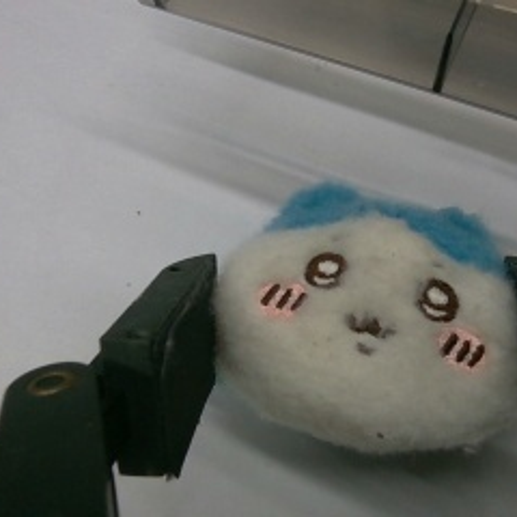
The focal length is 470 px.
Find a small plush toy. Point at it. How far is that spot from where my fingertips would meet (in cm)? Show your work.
Where the fingertips would meet: at (357, 285), depth ≈ 11.2 cm
Small plush toy: at (373, 354), depth ≈ 7.2 cm
Ahead = object depth - fingertip depth = 7.2 - 11.2 = -4.0 cm
Right of the fingertips ≈ -0.1 cm
Down from the fingertips ≈ 0.8 cm
Distance = sqrt(ahead^2 + right^2 + down^2) = sqrt((-4.0)^2 + (-0.1)^2 + 0.8^2) = 4.1 cm
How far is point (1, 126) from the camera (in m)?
0.147
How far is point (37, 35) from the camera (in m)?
0.160
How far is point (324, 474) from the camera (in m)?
0.106
